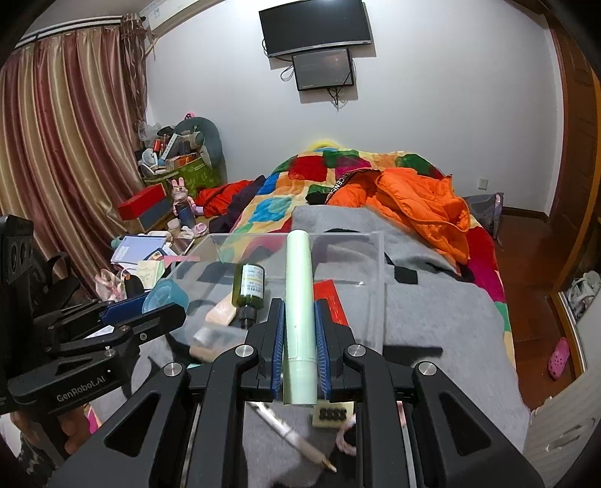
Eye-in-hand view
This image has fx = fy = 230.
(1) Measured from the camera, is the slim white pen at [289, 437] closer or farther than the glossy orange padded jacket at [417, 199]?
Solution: Closer
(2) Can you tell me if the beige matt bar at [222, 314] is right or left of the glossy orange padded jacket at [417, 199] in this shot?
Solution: Left
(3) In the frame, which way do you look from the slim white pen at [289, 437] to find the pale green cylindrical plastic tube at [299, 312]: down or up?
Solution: Up
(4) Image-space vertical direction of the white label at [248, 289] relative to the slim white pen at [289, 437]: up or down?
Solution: Up
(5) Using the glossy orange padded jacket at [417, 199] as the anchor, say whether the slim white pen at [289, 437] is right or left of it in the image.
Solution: Left
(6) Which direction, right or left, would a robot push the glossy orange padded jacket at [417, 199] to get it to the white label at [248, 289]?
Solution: Left
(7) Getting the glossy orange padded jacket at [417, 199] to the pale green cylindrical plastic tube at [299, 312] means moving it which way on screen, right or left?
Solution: Left
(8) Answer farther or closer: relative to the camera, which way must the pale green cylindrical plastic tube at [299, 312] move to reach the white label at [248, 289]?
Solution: Farther
